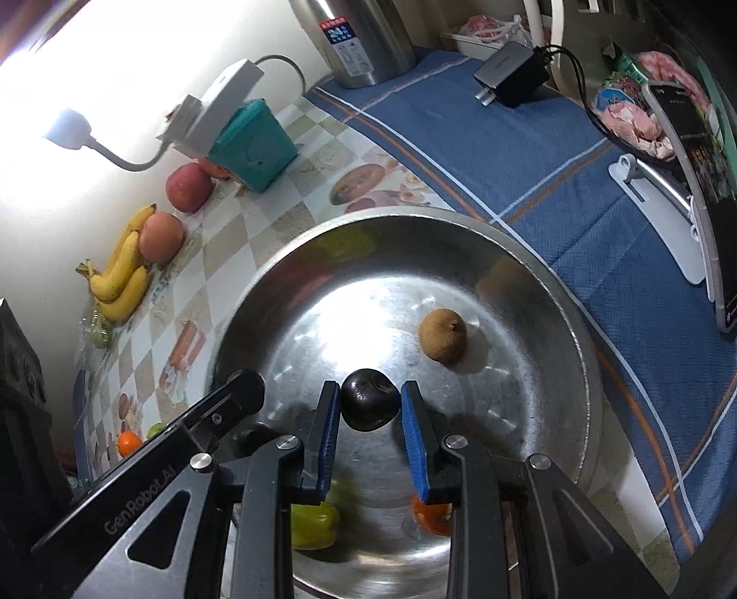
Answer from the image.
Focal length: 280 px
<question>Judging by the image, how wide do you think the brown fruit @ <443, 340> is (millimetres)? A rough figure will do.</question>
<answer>24mm.</answer>
